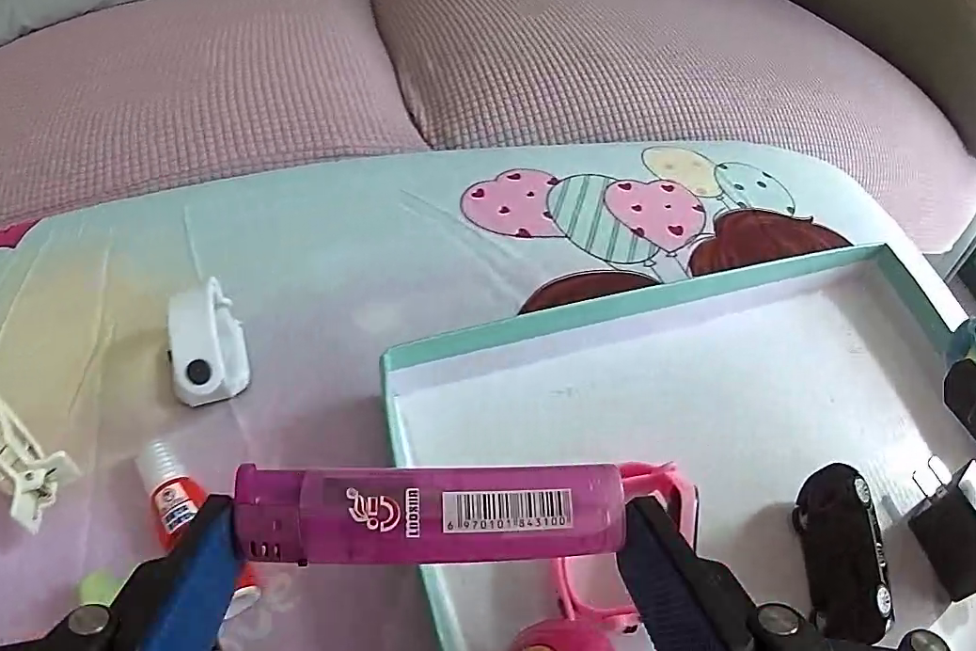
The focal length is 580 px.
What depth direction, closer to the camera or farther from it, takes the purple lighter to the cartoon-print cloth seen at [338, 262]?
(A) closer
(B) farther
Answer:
B
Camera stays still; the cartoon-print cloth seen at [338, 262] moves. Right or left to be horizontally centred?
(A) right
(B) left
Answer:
A
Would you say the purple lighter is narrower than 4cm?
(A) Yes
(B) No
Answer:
A
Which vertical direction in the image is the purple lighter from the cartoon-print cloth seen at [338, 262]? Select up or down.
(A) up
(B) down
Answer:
B
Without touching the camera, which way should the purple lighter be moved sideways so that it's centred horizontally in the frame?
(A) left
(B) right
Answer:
B
